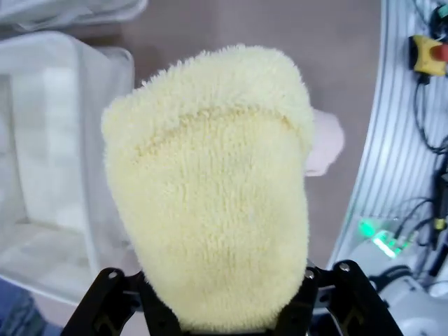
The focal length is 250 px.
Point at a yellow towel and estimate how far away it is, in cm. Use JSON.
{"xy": [209, 196], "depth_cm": 7.1}
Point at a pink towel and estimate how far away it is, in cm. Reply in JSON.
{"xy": [326, 143], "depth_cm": 24.7}
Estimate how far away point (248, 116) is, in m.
0.069
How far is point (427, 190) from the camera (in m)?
0.517
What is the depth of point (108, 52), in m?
0.266
